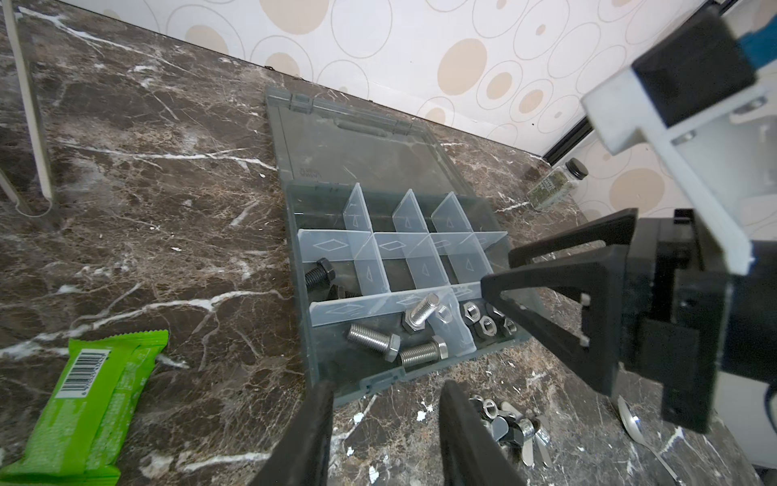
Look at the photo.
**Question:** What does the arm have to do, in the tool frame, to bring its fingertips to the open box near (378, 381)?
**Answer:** 0.3 centimetres left, then 9.8 centimetres down, then 8.4 centimetres forward

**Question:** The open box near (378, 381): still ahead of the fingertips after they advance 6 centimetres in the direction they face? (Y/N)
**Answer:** Y

